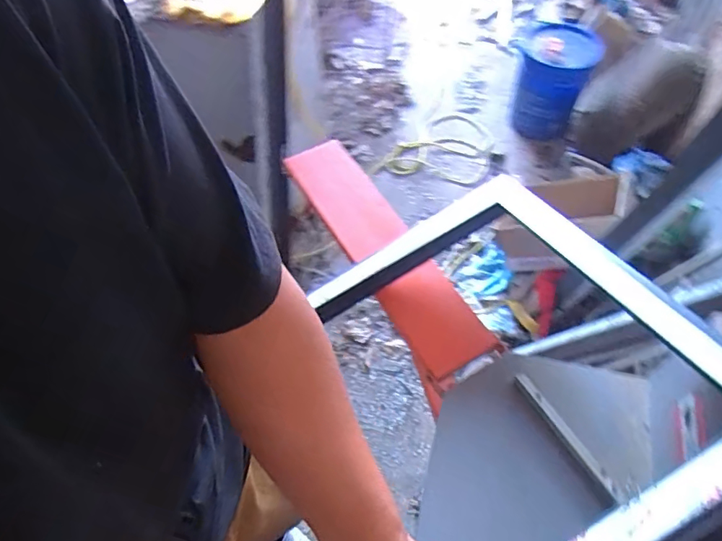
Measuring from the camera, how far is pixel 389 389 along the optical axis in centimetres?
161.9

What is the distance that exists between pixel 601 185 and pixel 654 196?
1.078 feet

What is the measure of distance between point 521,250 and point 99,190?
5.325 ft

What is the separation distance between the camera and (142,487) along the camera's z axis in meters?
0.334

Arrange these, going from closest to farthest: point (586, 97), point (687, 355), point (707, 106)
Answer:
point (687, 355), point (707, 106), point (586, 97)

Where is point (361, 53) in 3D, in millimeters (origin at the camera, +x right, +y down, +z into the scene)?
(5, -1061, 2500)

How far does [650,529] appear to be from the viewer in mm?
424

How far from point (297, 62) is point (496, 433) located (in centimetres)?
159.0

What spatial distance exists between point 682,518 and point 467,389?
0.380m

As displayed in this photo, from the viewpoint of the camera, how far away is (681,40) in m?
1.750

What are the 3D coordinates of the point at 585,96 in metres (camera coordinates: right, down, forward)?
(0.953, -0.740, 2.114)

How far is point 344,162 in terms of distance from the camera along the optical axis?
1055mm

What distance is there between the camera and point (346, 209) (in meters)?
0.985

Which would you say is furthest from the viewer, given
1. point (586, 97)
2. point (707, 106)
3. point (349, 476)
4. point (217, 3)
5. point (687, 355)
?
point (586, 97)

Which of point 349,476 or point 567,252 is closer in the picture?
point 349,476

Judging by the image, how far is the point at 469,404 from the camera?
778mm

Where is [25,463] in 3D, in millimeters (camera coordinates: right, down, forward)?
(-150, 87, 241)

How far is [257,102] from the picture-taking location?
1.494m

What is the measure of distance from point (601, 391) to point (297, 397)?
1.795 ft

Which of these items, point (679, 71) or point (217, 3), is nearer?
point (217, 3)

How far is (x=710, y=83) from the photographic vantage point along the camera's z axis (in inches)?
66.64

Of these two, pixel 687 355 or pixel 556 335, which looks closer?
pixel 687 355
